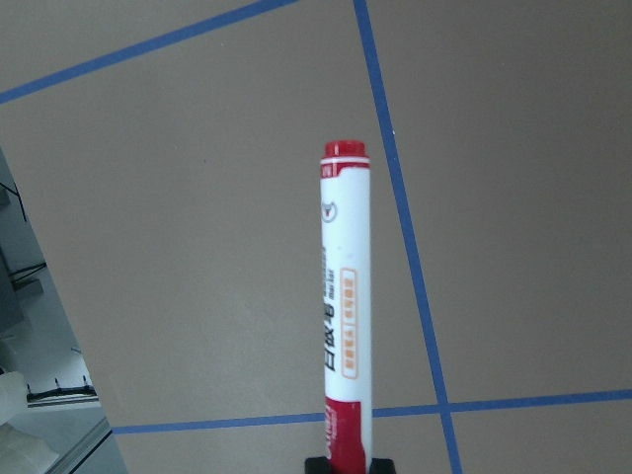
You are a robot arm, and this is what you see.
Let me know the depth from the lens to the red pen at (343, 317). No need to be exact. The estimated depth of the red pen at (343, 317) from the camera is 13 centimeters.
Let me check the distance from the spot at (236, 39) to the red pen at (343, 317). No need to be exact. The actual distance between the spot at (236, 39) and the red pen at (343, 317) is close to 34 centimeters.
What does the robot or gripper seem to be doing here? It seems to be holding or picking up a marker above a flat surface with lines on it.
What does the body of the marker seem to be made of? Probably plastic
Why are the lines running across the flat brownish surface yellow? The lines on the surface are actually blue, not yellow.
